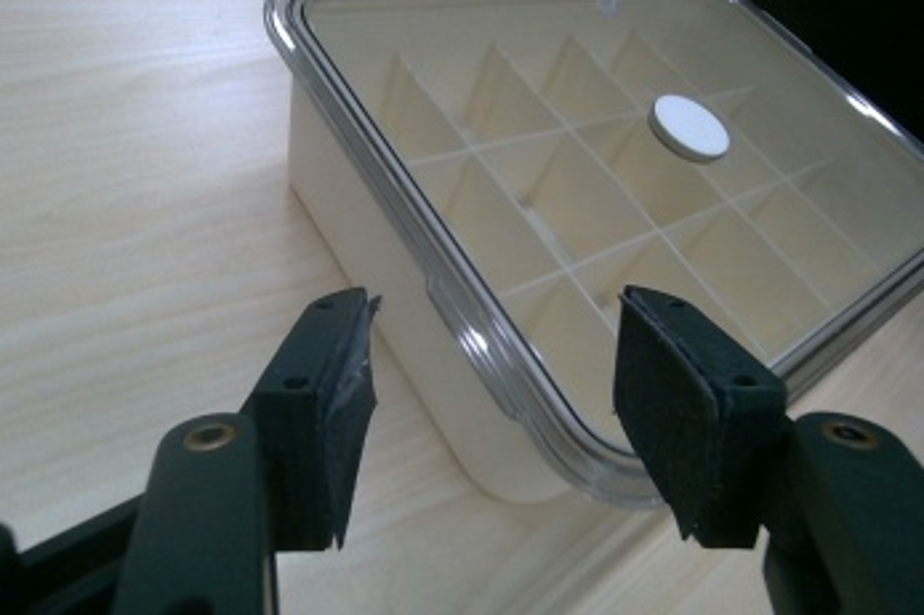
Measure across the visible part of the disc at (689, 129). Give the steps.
True span ≈ 3.6 cm
Edge pixels: (654, 101), (723, 156)
Span in pixels = sqrt((723 - 654)^2 + (156 - 101)^2) = 88 px
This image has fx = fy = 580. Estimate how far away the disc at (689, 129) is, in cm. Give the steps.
Distance from the camera = focal length * true span / span in pixels = 580 * 3.6 / 88 = 23.7 cm
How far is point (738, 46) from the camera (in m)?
0.34
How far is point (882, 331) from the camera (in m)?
0.34
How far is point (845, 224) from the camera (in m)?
0.29
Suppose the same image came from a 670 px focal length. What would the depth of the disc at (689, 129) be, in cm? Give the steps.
Distance from the camera = focal length * true span / span in pixels = 670 * 3.6 / 88 = 27.4 cm
